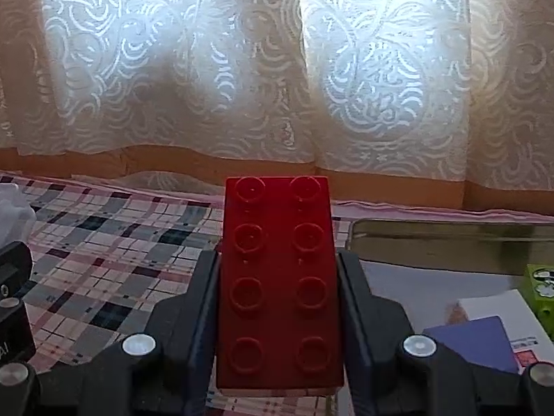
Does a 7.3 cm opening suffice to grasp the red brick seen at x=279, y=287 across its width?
yes
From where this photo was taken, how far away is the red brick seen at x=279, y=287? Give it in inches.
~4.1 in
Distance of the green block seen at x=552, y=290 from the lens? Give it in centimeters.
~20.4 cm
